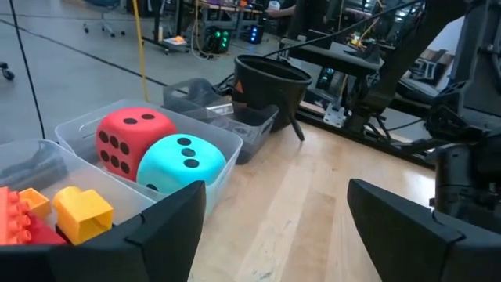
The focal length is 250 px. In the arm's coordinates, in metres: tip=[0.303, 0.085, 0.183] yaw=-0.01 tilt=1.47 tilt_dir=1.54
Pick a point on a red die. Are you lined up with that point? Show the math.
Red die: pixel (133, 128)
Spot straight below the gripper: below the image
Error right in the image ~ -0.143 m
Error up in the image ~ 0.200 m
Image right, in the arm's axes = (cos(yaw), sin(yaw)) = (cos(-0.01), sin(-0.01)) = (1.000, -0.010)
Image up, in the arm's axes = (-sin(yaw), cos(yaw)) = (0.010, 1.000)
Move = error right * image right + error up * image up = -0.143 * (1.000, -0.010) + 0.200 * (0.010, 1.000) = (-0.141, 0.201) m
Goal = tip + move = (0.303, 0.085) + (-0.141, 0.201) = (0.162, 0.286) m
Distance to move = sqrt((-0.141)**2 + 0.201**2) = 0.246 m
Lined up (within 0.02 m)? 0.246 >= 0.02, so no
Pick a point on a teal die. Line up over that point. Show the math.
Teal die: pixel (183, 160)
Spot straight below the gripper: below the image
Error right in the image ~ -0.069 m
Error up in the image ~ 0.155 m
Image right, in the arm's axes = (cos(yaw), sin(yaw)) = (cos(-0.01), sin(-0.01)) = (1.000, -0.010)
Image up, in the arm's axes = (-sin(yaw), cos(yaw)) = (0.010, 1.000)
Move = error right * image right + error up * image up = -0.069 * (1.000, -0.010) + 0.155 * (0.010, 1.000) = (-0.067, 0.156) m
Goal = tip + move = (0.303, 0.085) + (-0.067, 0.156) = (0.236, 0.241) m
Distance to move = sqrt((-0.067)**2 + 0.156**2) = 0.170 m
Lined up before moving (within 0.02 m)? 0.170 >= 0.02, so no
